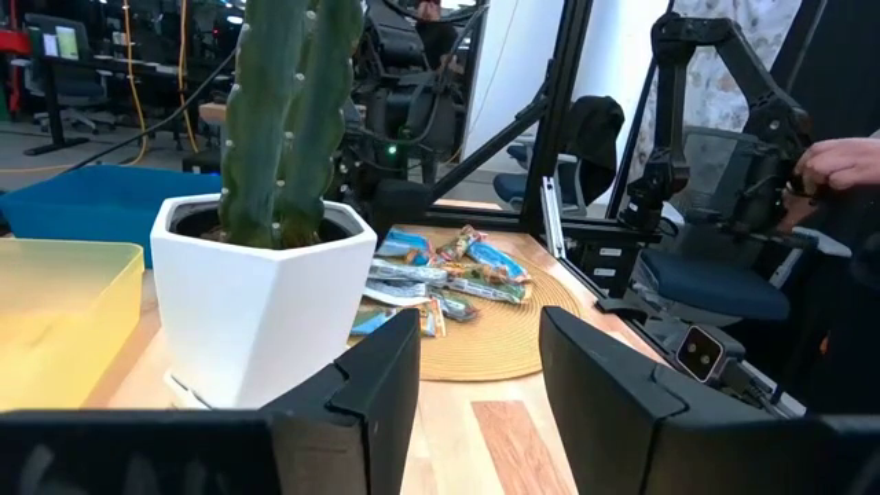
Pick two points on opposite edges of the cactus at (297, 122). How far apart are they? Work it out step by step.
Physical size: about 6.7 cm
Edge pixels: (227, 110), (342, 130)
Apparent size = sqrt((342 - 227)^2 + (130 - 110)^2) = 117 px
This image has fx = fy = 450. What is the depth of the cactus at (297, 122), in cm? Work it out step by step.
Distance = focal length * physical size / apparent size = 450 * 6.7 / 117 = 25.8 cm
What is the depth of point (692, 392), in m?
0.06
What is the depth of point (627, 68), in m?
3.12
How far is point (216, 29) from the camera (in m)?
3.78
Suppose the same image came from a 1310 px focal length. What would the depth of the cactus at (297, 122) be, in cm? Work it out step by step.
Distance = focal length * physical size / apparent size = 1310 * 6.7 / 117 = 75.0 cm
